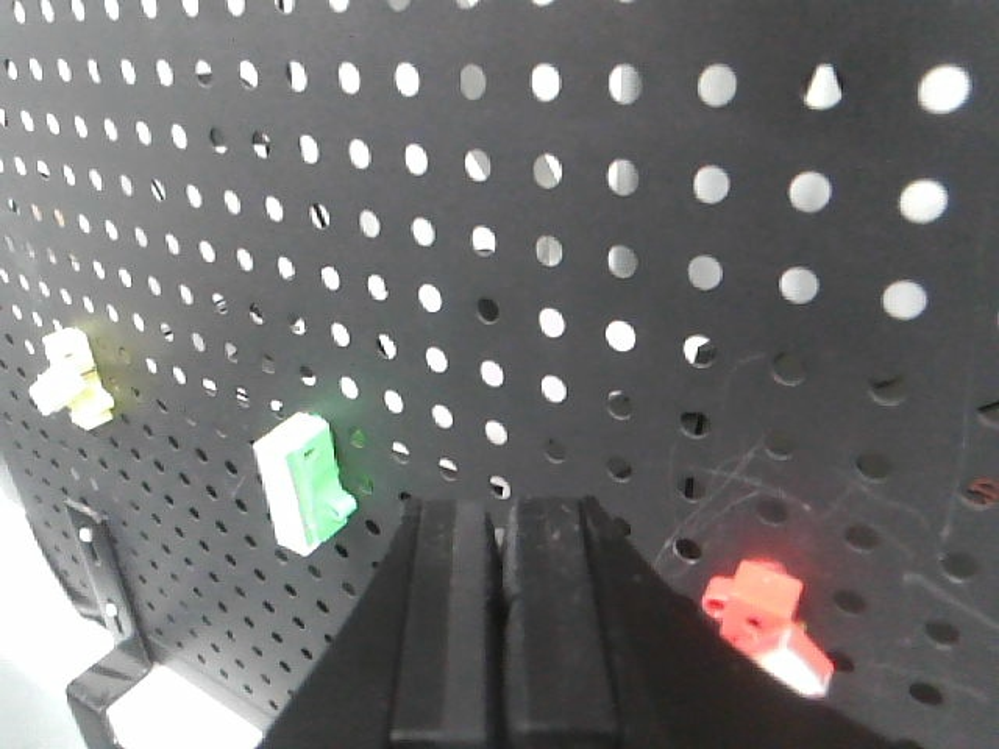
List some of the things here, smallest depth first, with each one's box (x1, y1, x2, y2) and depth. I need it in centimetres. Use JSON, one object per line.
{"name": "black metal bracket", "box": [261, 499, 890, 749], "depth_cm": 7.8}
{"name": "red plastic block", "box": [701, 560, 834, 698], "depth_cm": 16.7}
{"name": "green plastic block", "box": [253, 414, 357, 556], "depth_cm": 22.1}
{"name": "black perforated panel", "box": [0, 0, 999, 747], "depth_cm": 22.1}
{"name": "yellow plastic block", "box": [30, 328, 114, 431], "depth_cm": 28.6}
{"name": "black metal bracket", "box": [66, 501, 151, 749], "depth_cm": 39.0}

